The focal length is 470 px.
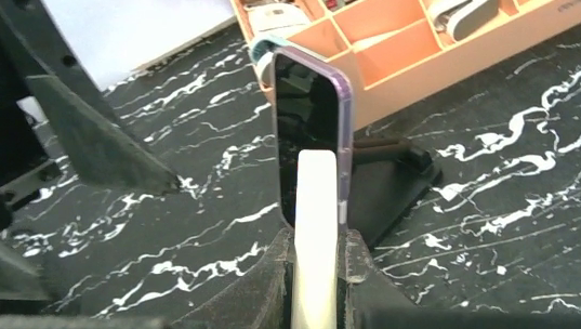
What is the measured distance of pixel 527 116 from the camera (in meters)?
0.39

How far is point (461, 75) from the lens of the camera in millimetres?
444

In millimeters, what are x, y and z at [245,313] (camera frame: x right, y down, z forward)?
(-8, 25, 80)

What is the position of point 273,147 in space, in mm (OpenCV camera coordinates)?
(-17, -17, 492)

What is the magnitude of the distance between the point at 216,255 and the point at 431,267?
0.19m

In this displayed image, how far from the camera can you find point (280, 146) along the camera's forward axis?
13.82 inches

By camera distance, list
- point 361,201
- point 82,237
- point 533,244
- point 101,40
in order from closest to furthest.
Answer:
point 533,244 → point 361,201 → point 82,237 → point 101,40

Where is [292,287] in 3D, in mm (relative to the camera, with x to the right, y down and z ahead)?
(1, 26, 101)

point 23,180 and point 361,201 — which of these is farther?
point 361,201

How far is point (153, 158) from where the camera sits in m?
0.23

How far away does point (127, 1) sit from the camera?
673 millimetres

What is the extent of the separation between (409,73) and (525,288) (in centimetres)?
21.6

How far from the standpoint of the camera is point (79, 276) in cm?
48.6

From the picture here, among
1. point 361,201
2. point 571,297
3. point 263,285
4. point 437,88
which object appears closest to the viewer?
point 263,285

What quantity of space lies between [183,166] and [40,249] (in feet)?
0.58

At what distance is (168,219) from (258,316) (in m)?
0.43

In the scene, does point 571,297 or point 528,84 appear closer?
point 571,297

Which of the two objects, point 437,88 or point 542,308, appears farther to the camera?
point 437,88

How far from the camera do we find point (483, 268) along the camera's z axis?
1.062ft

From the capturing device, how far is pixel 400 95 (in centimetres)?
44.3

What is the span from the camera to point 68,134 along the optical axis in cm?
24.6

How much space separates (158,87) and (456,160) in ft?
1.38

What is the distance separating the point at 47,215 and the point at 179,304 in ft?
0.81
